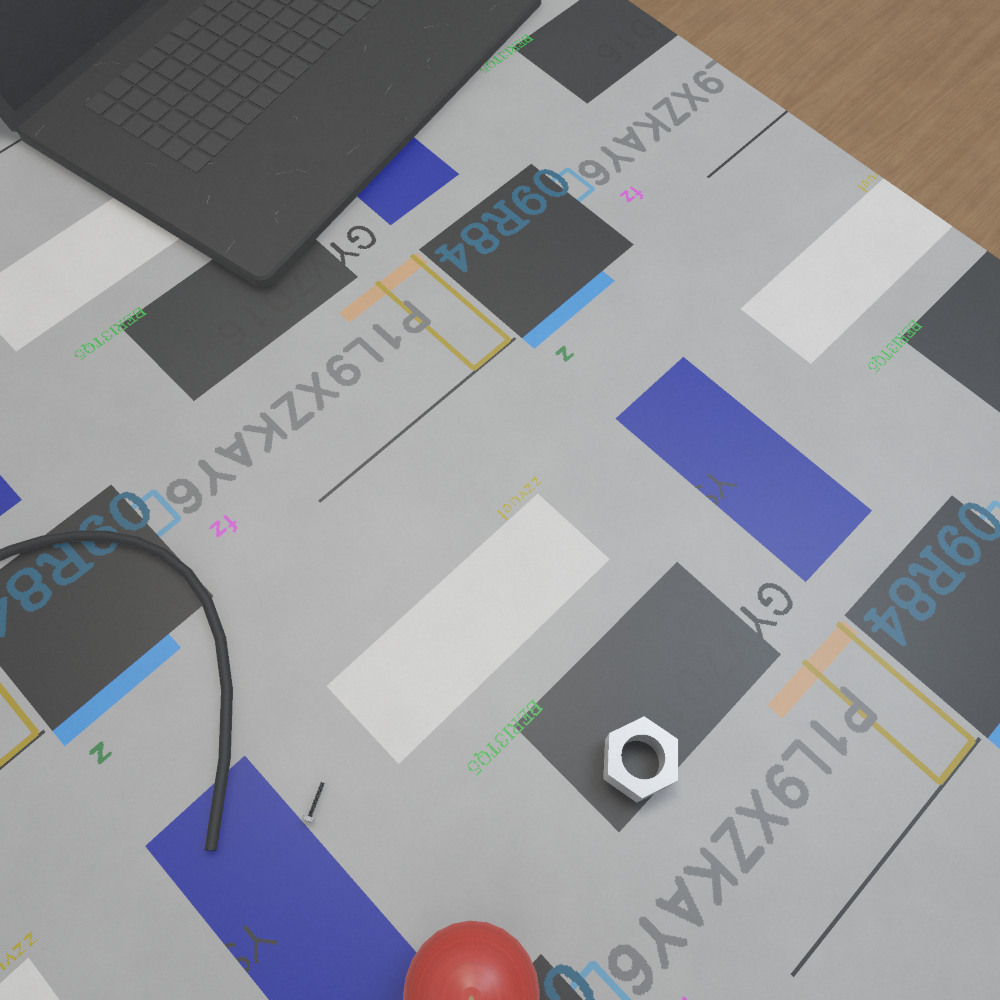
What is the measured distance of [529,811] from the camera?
547mm

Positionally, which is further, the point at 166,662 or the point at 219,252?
the point at 219,252

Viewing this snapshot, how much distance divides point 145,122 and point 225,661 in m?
0.419

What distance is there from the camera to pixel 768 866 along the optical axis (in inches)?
21.18

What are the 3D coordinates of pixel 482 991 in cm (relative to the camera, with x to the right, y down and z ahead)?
(-0.8, 22.9, 45.5)

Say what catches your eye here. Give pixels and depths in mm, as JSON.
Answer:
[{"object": "nut", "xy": [660, 746], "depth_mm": 546}]

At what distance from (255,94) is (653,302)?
34.2cm

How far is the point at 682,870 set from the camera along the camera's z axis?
21.11 inches

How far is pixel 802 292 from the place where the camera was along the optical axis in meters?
0.694

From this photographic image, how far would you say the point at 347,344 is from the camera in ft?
2.191

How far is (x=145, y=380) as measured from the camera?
25.69 inches

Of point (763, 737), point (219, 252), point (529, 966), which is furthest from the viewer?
point (219, 252)

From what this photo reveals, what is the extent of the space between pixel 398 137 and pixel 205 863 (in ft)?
1.688

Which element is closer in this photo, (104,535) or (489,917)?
(489,917)

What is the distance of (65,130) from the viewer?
2.372 feet

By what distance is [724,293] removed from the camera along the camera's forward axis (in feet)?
2.271

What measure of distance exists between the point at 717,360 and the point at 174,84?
1.510 feet

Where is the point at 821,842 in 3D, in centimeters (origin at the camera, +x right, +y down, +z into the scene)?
(17.9, 19.1, 54.4)
